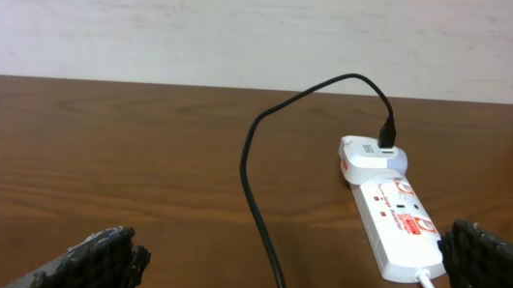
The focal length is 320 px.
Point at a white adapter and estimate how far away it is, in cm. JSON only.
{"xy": [403, 233], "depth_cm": 28.9}
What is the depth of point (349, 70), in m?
0.60
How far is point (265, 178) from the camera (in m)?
0.38
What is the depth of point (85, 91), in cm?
55.7
